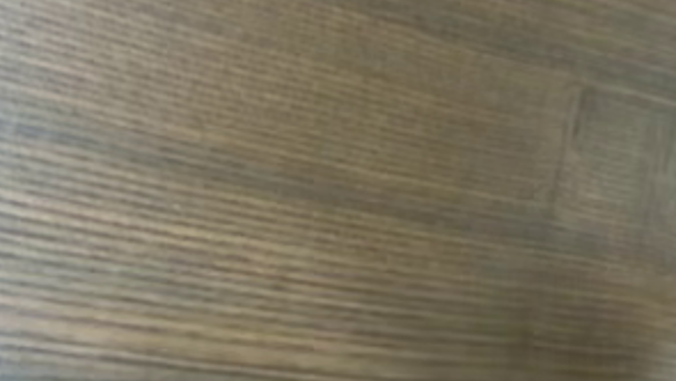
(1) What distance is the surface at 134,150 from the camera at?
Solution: 19.0 centimetres
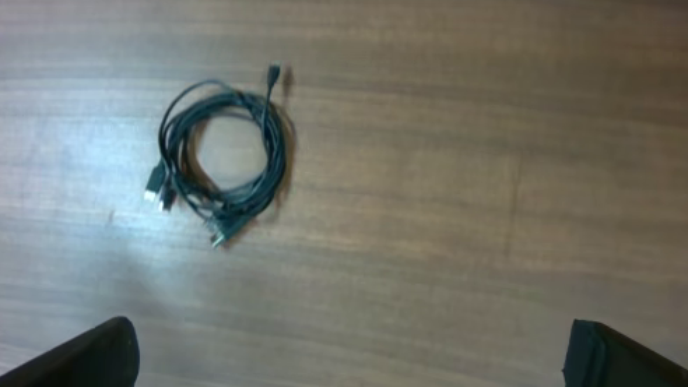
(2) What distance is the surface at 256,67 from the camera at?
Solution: 45.6 centimetres
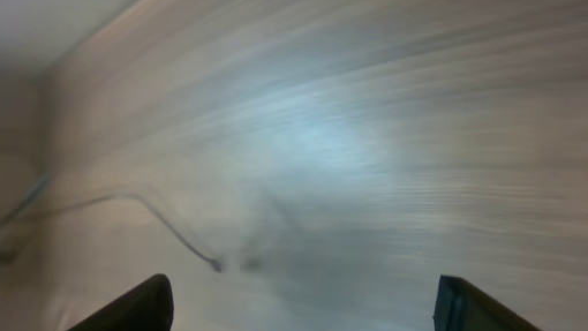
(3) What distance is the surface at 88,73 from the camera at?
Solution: 80.1 centimetres
